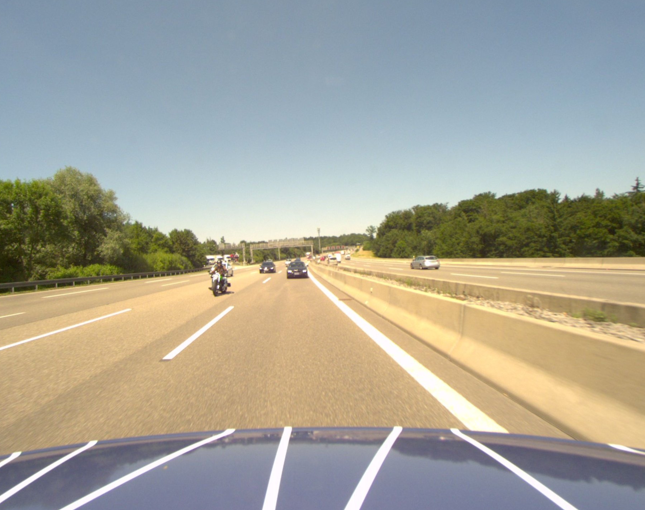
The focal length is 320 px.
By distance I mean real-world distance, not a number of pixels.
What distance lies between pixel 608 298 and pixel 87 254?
52.6 meters

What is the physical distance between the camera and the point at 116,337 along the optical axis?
6909 millimetres

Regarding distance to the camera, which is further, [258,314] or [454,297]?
[258,314]

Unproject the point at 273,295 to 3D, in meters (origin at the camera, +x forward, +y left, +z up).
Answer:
(14.89, 2.41, -1.91)

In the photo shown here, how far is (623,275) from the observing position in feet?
66.5

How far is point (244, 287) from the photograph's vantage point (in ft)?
64.6

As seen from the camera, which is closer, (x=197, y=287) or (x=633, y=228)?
(x=197, y=287)

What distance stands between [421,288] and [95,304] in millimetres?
13169

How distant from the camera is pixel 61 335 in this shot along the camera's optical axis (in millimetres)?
7150

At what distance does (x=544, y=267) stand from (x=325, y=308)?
1116 inches

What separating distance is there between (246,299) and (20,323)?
301 inches

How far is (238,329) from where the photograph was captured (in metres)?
7.68

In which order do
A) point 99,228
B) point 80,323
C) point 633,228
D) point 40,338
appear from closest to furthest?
point 40,338 → point 80,323 → point 99,228 → point 633,228

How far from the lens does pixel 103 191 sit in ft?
142

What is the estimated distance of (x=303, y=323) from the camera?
851 centimetres

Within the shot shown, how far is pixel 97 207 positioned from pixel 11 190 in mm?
16922

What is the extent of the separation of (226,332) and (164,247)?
241 feet

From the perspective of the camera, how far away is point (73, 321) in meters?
8.93

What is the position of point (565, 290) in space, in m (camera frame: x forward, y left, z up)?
(13.77, -9.31, -1.43)

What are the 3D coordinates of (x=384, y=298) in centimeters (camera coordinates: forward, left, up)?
(884, -156, -116)

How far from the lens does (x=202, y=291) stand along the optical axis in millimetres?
17588

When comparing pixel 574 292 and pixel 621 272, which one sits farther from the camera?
pixel 621 272

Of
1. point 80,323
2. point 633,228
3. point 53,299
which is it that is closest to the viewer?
point 80,323
